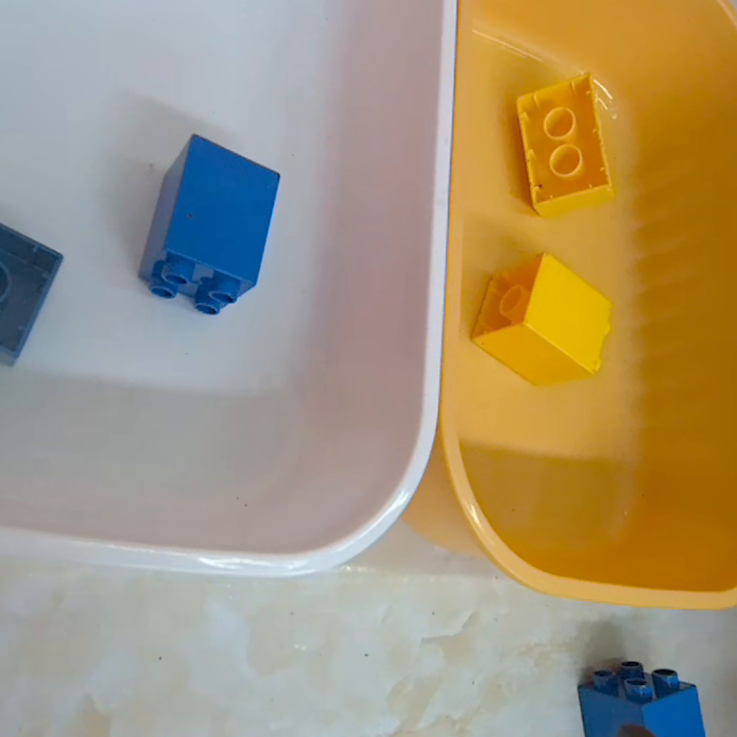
Q: With y pointing up, when moving the mouse from the blue lego at pixel (216, 203) to the yellow brick at pixel (542, 327), is the vertical offset positive or negative?
A: negative
Q: If the photo were rotated 180 degrees, which side of the blue lego at pixel (216, 203) would the two-tube blue brick at pixel (627, 695) be on, left or right?
A: left
Q: Suppose the right side of the image were blacked out. Would the two-tube blue brick at pixel (627, 695) be hidden?
A: yes
Q: Would sliding the blue lego at pixel (216, 203) rightward in the image start closing the horizontal gap to the yellow brick at pixel (542, 327)?
A: yes
